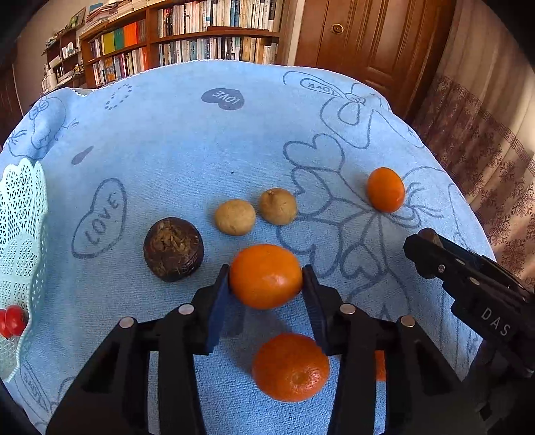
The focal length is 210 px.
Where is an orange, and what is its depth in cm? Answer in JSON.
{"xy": [266, 276], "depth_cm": 10.0}
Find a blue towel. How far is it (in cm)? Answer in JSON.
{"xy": [187, 141], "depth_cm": 19.5}
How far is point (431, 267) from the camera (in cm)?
10.0
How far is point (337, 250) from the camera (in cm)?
14.5
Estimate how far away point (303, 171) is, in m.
0.187
